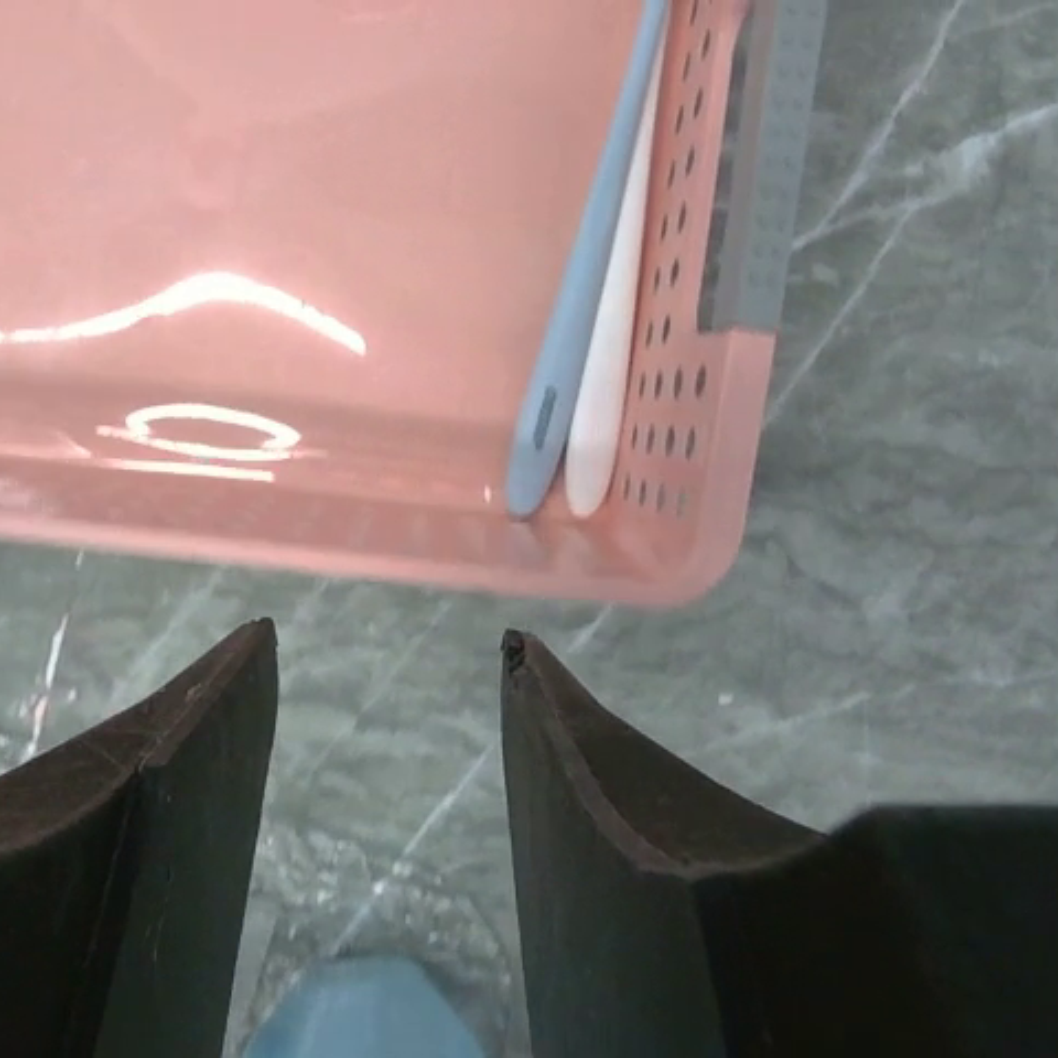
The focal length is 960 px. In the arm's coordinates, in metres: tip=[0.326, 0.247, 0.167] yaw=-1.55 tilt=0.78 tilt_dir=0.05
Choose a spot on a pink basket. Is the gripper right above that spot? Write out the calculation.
Pink basket: at (76, 274)
Spot straight below the gripper: (406, 579)
Offset right in the image ≈ -0.104 m
Offset up in the image ≈ 0.082 m
Image right, in the arm's axes = (cos(yaw), sin(yaw)) = (cos(-1.55), sin(-1.55)) = (0.021, -1.000)
Image up, in the arm's axes = (-sin(yaw), cos(yaw)) = (1.000, 0.021)
Move = offset right × image right + offset up × image up = -0.104 × (0.021, -1.000) + 0.082 × (1.000, 0.021) = (0.080, 0.106) m
New position = tip + move = (0.326, 0.247) + (0.080, 0.106) = (0.406, 0.353) m
Distance to move = √(0.080² + 0.106²) = 0.133 m
Lined up (within 0.02 m)? 0.133 ≥ 0.02, so no
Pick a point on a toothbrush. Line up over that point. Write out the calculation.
Toothbrush: at (543, 424)
Spot straight below the gripper: (406, 579)
Offset right in the image ≈ 0.037 m
Offset up in the image ≈ 0.036 m
Image right, in the arm's axes = (cos(yaw), sin(yaw)) = (cos(-1.55), sin(-1.55)) = (0.021, -1.000)
Image up, in the arm's axes = (-sin(yaw), cos(yaw)) = (1.000, 0.021)
Move = offset right × image right + offset up × image up = 0.037 × (0.021, -1.000) + 0.036 × (1.000, 0.021) = (0.037, -0.036) m
New position = tip + move = (0.326, 0.247) + (0.037, -0.036) = (0.363, 0.211) m
Distance to move = √(0.037² + (-0.036)²) = 0.052 m
Lined up before moving (within 0.02 m)? 0.052 ≥ 0.02, so no
